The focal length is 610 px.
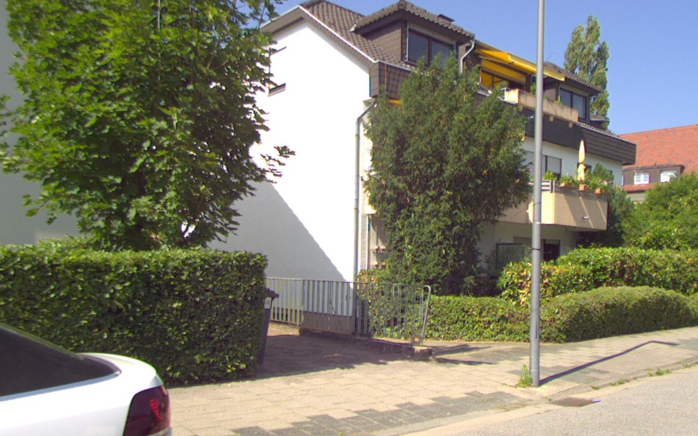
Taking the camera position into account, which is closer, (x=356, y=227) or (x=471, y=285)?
(x=471, y=285)

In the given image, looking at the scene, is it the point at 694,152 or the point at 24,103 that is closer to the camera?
the point at 24,103

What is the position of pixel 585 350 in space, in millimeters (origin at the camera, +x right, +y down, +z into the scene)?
(4178, 2249, 10474)

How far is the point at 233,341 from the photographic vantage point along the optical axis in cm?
716

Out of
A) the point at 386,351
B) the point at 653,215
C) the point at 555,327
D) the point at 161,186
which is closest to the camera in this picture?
the point at 161,186

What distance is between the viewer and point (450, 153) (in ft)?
43.8

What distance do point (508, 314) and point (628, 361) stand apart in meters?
3.02

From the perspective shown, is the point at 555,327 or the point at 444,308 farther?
the point at 444,308

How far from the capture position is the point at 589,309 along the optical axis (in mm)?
12147

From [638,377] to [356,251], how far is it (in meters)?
8.67

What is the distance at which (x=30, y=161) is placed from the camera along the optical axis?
274 inches

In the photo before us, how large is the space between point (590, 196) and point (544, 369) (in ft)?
39.1

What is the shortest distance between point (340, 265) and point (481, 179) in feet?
16.1

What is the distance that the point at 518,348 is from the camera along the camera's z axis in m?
10.5

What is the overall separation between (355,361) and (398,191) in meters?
6.02

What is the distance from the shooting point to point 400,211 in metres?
14.2

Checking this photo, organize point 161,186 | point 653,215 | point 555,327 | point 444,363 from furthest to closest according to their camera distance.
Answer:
point 653,215 → point 555,327 → point 444,363 → point 161,186

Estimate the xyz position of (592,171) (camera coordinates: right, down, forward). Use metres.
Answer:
(8.73, -1.60, 21.83)

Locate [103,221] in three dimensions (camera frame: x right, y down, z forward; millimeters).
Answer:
(-3004, 55, 7459)

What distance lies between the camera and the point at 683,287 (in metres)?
16.9

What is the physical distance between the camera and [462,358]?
941cm

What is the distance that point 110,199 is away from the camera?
24.1ft

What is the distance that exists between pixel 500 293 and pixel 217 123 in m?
8.82
